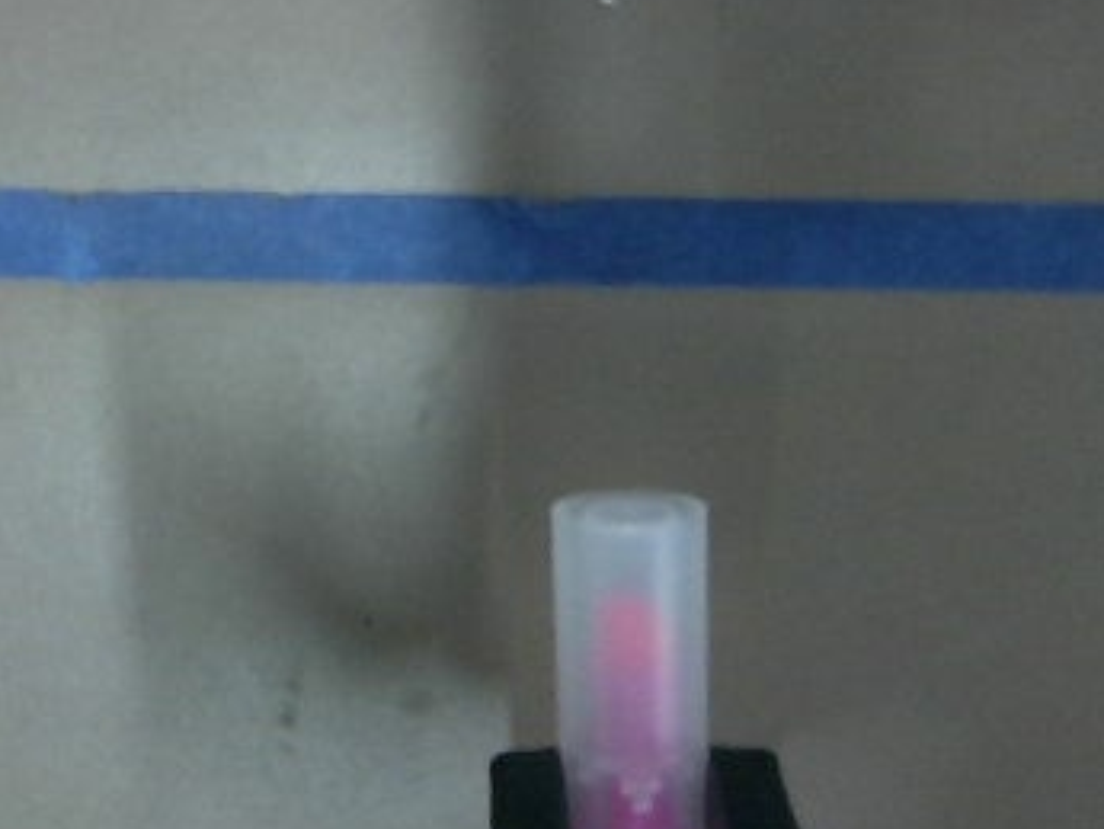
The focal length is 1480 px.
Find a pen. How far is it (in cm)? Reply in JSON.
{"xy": [625, 548], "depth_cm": 14.7}
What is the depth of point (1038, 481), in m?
0.18
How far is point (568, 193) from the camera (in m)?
0.18
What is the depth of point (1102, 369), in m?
0.18
